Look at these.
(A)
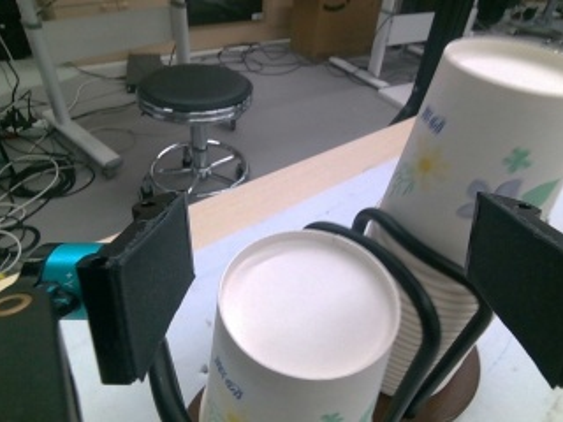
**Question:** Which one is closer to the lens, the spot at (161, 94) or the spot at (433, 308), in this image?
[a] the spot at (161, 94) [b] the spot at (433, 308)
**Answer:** b

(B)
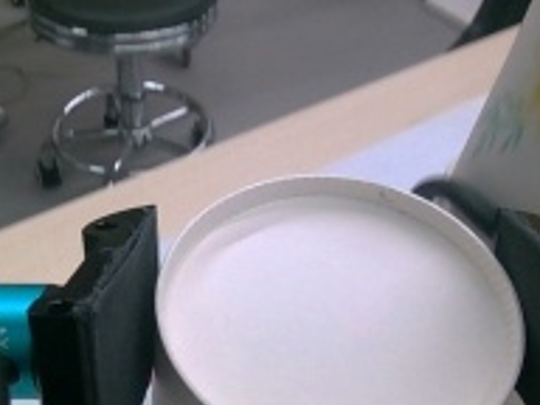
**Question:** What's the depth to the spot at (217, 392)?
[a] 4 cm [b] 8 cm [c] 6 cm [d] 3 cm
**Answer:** b

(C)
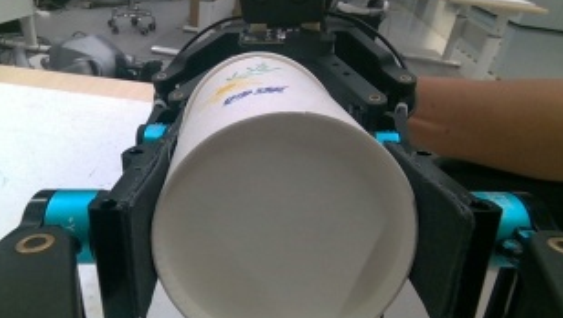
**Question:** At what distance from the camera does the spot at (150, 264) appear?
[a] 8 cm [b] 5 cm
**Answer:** a

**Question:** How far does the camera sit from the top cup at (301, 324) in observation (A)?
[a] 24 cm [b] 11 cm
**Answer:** b

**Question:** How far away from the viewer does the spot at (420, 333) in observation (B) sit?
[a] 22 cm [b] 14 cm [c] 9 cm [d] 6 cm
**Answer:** c

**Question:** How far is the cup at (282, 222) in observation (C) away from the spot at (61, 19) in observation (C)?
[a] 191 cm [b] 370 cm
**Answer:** b

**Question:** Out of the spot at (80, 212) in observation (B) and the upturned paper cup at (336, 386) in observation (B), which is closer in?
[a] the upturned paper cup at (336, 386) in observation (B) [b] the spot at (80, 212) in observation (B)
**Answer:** a

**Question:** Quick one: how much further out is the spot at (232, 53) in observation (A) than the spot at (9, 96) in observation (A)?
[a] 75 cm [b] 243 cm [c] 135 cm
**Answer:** a

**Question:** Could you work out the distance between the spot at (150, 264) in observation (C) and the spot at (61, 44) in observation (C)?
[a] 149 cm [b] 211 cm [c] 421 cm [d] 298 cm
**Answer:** b

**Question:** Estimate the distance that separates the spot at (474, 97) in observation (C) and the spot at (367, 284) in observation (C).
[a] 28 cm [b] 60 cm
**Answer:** a

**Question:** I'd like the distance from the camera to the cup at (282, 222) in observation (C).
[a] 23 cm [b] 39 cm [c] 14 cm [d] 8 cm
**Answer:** d

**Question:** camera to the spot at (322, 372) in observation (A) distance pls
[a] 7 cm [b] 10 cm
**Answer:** b

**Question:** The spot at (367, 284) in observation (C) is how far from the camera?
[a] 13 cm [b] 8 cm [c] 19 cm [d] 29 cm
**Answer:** b

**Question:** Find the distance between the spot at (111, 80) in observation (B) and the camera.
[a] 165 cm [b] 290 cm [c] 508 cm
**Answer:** a

